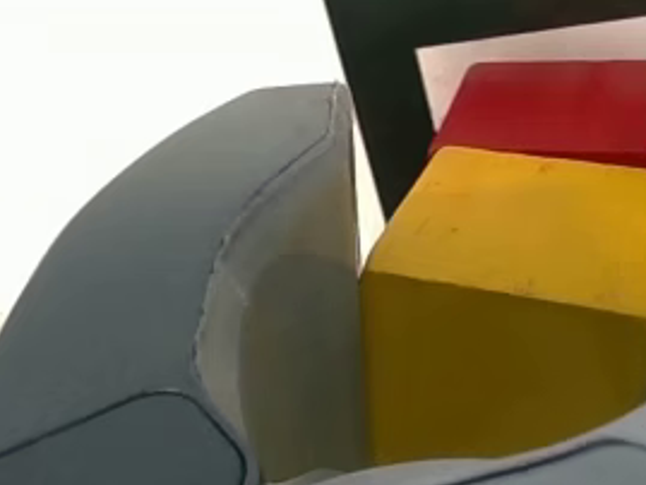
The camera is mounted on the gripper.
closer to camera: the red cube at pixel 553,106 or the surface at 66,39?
That's the red cube at pixel 553,106.
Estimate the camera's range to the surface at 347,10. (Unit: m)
The camera is 0.202 m from the surface at 347,10.
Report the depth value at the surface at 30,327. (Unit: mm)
It's about 83 mm away.
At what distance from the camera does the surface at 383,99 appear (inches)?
Depth: 8.3 in.
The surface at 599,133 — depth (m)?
Approximately 0.165 m.
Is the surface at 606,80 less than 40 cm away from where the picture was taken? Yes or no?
yes
